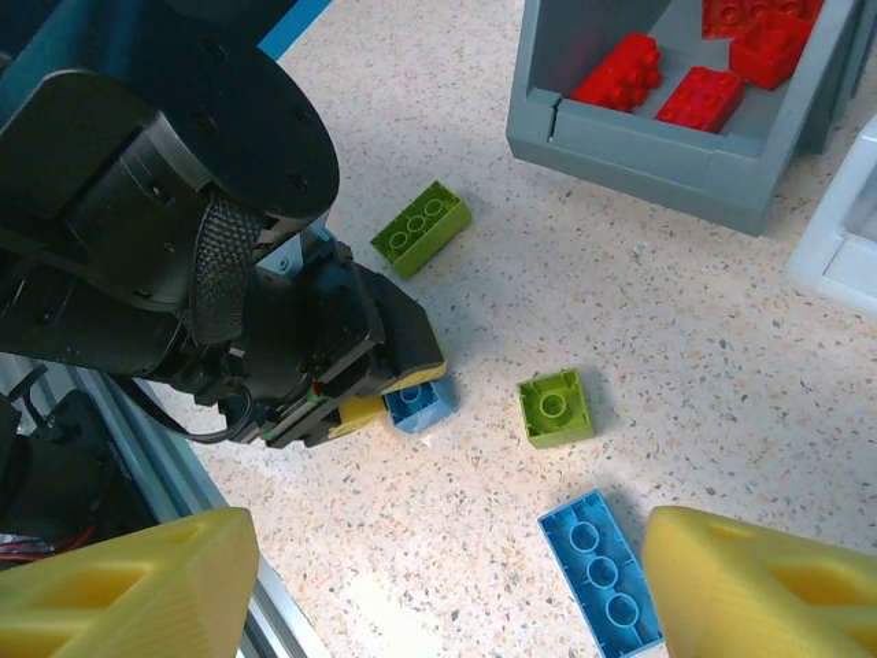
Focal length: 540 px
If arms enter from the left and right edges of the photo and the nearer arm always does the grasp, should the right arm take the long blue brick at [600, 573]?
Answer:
Yes
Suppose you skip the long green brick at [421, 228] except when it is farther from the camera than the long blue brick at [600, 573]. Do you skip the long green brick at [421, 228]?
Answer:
No
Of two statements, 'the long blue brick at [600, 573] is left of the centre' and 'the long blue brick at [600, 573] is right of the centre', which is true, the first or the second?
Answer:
The second
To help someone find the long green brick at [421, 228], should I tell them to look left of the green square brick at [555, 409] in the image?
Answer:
Yes
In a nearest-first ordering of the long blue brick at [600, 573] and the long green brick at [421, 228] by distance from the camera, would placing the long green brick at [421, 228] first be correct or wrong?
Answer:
Wrong
